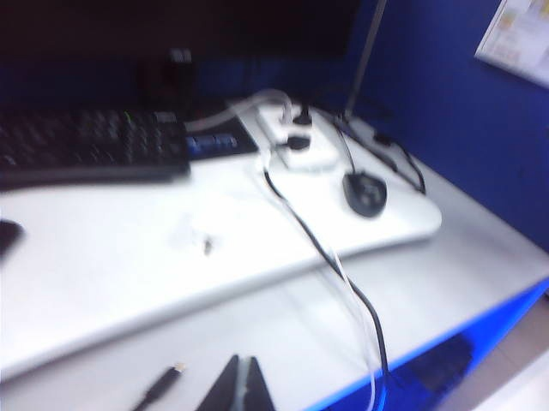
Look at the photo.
### Printing this photo line by line beginning at the top, would the white power strip start printing later than the black phone?
no

### Splitting the image with a vertical line between the white power strip and the black phone, is the white power strip in the right or left part?
right

### In the camera image, which one lacks the other on its left side: the black phone or the white power strip?
the black phone

